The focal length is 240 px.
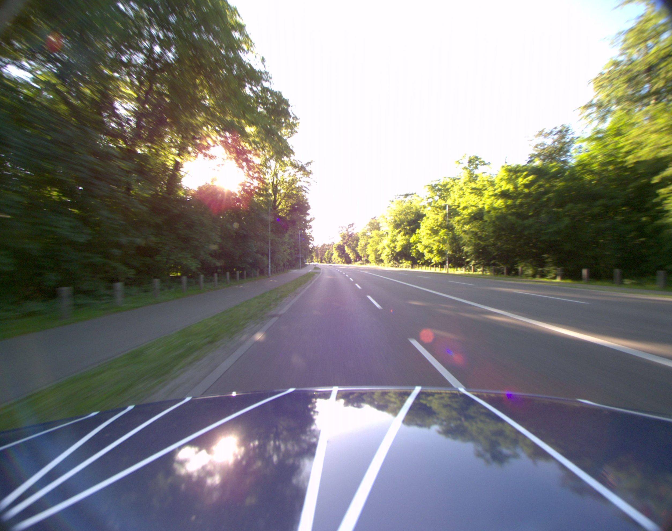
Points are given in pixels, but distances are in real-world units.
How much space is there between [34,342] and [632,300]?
17.1m

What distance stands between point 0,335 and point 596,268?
42534mm

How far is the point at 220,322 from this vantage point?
683cm

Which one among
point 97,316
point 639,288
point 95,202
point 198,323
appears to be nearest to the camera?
point 198,323

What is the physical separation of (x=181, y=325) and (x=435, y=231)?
30815 mm

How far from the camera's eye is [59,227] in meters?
5.96

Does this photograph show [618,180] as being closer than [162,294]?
No

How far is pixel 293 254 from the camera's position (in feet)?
166

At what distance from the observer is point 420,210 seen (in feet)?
159

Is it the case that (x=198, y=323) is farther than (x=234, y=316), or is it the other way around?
(x=234, y=316)

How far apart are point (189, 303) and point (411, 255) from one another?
141 feet

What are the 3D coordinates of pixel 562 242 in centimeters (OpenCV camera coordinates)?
(1513, -155, 1637)

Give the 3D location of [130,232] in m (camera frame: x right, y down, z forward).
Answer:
(-8.72, -1.40, 10.32)

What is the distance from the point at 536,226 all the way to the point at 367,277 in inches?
510

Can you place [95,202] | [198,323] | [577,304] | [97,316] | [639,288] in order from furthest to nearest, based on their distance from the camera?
1. [639,288]
2. [95,202]
3. [577,304]
4. [97,316]
5. [198,323]

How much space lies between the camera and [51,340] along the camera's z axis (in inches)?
208

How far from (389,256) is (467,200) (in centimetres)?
3353

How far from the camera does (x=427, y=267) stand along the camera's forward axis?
136 ft

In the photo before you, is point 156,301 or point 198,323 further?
point 156,301

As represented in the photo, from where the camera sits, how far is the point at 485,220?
2001 cm

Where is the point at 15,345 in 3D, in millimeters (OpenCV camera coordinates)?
(-6571, 1640, 4994)

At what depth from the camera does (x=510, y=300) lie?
897cm

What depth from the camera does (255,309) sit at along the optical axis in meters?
8.69
